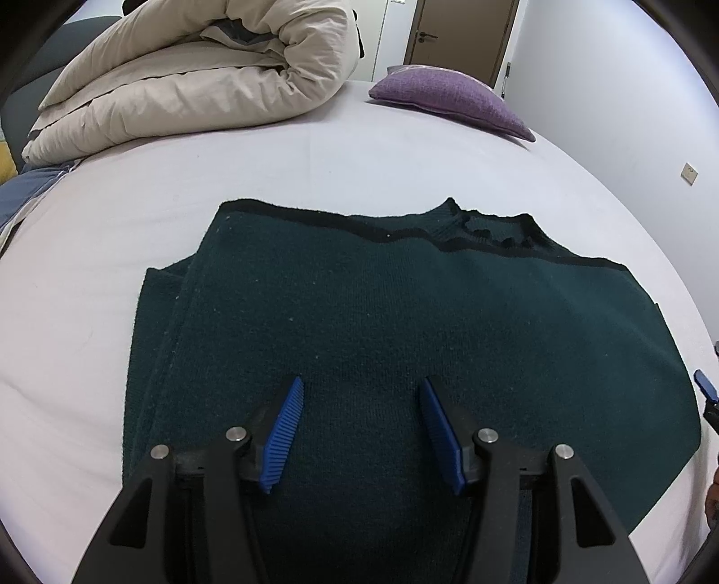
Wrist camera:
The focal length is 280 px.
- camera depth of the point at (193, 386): 0.094 m.
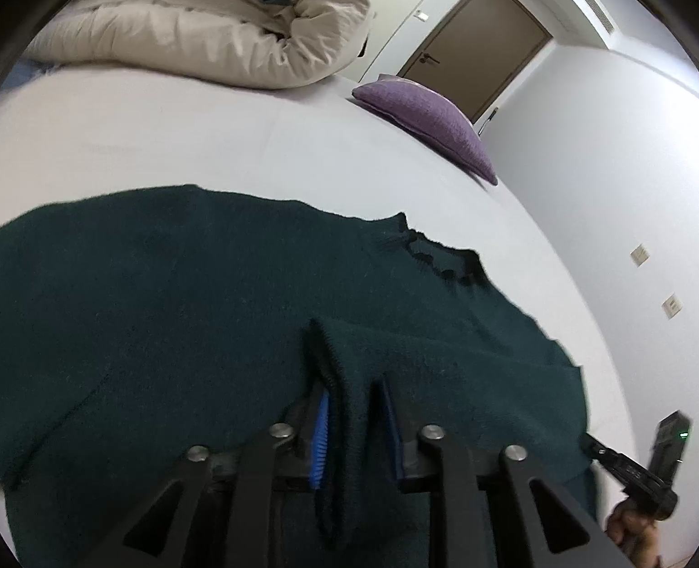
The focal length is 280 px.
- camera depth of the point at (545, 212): 1.351 m.
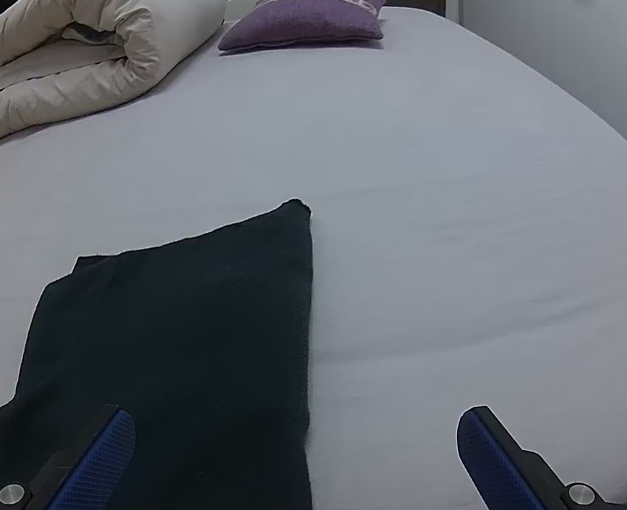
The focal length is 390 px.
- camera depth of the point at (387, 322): 0.298 m.
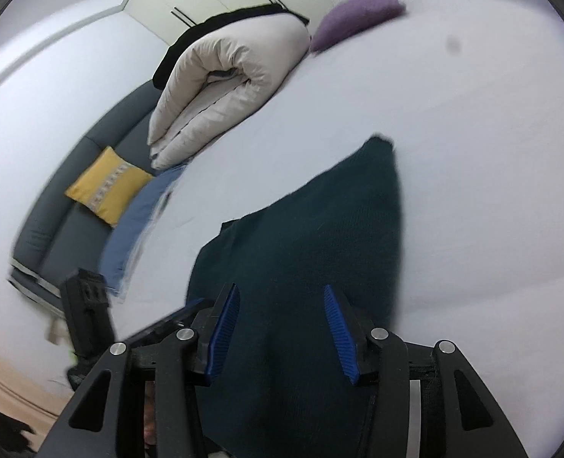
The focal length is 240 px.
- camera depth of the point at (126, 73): 1.436 m.
